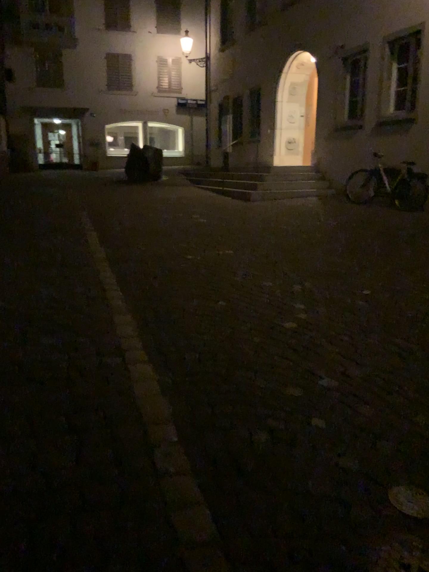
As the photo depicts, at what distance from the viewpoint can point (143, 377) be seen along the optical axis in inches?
107

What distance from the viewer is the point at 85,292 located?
4.13m

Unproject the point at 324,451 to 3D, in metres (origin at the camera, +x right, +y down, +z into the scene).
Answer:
(0.49, 0.76, 2.12)

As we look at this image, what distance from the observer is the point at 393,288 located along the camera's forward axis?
14.4ft

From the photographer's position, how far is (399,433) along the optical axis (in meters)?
2.24

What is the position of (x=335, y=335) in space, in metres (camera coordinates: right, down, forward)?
(0.86, 0.39, 3.36)

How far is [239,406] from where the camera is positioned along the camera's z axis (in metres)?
2.46

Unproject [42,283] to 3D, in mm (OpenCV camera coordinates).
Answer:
(-1548, 37, 4309)

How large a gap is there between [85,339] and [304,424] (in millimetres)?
1589

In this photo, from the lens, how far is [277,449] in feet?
6.98

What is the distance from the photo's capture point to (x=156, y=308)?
3859 millimetres

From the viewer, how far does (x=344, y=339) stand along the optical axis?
3.29 meters

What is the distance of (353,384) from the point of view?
269 centimetres

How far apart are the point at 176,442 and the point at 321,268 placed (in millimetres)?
3215

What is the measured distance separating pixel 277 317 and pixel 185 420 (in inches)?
59.1
